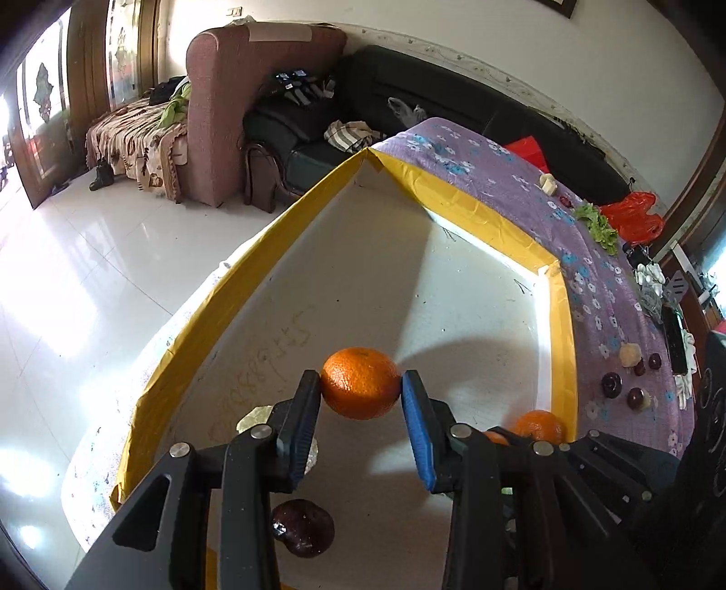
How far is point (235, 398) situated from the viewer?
0.130 metres

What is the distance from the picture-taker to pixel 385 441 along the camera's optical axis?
14.1 cm

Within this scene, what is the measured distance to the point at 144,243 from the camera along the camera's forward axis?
1.034 meters

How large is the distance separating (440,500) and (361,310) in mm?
130

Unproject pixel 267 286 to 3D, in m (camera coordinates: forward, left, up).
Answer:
(0.167, 0.059, 0.012)

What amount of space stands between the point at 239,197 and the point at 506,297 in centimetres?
142.1

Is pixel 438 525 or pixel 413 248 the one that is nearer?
pixel 438 525

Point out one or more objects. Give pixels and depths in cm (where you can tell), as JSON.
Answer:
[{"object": "yellow-rimmed tray", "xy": [458, 199], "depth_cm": 23.9}, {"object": "pale fruit", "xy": [256, 415], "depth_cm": 10.3}, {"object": "sofa", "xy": [272, 113], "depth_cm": 89.9}, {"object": "dark plum", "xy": [301, 528], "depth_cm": 8.8}, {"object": "purple flowered cloth", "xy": [603, 282]}]

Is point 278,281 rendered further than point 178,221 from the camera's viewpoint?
No

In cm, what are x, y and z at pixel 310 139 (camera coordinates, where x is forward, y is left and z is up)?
(96.5, 20.6, 66.9)

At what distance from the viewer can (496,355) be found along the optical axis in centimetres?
19.4

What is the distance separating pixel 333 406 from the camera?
113 millimetres

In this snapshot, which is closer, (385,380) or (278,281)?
(385,380)

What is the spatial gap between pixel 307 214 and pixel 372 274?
0.063 meters

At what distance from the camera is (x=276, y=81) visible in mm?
861

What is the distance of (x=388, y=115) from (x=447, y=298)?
1287 mm

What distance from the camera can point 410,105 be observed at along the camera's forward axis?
106.6 centimetres

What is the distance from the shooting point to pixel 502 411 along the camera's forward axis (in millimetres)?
169
